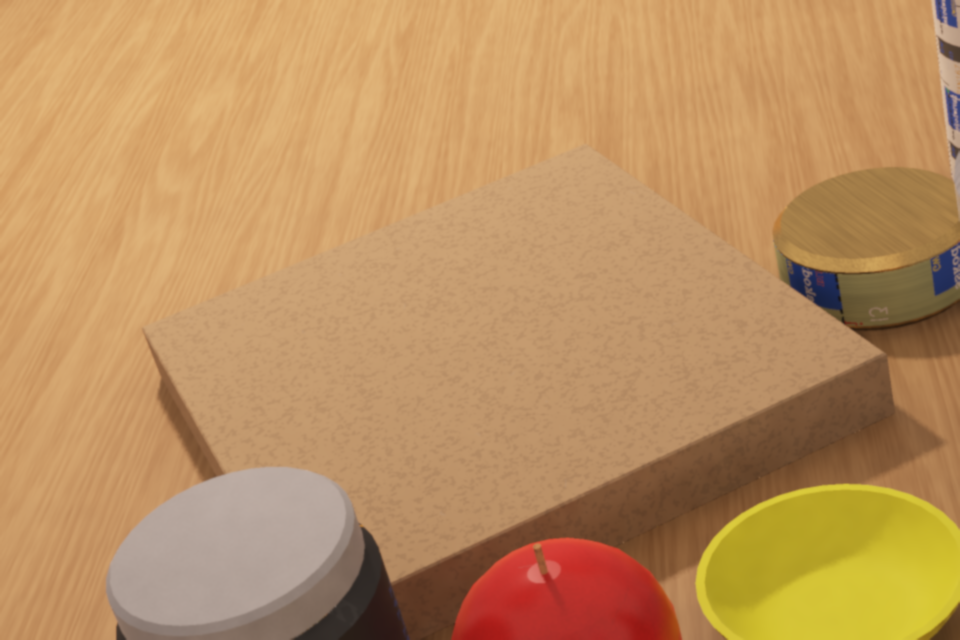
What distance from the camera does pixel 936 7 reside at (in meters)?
0.757

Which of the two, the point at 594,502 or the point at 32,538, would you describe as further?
the point at 32,538

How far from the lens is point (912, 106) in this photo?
34.90 inches

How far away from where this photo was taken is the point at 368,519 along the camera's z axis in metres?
0.645

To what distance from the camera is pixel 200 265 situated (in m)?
0.925

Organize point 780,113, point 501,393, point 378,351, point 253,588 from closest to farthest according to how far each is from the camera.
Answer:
point 253,588 < point 501,393 < point 378,351 < point 780,113

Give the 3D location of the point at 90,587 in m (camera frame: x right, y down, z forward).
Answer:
(-0.156, 0.107, 0.700)

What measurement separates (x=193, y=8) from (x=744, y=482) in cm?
76.8

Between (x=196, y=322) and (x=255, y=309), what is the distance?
0.093ft

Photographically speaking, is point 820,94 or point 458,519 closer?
point 458,519

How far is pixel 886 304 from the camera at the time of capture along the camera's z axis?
71.1cm

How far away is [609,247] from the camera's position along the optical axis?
0.776m

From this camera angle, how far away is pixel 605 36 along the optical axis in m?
1.060

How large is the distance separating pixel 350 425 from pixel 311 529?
0.657ft

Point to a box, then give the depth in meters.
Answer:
[519, 374], 0.705 meters

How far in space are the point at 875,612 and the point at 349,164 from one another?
0.497m

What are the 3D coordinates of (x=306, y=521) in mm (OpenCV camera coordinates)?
(-50, 59, 507)

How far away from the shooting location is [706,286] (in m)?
0.729
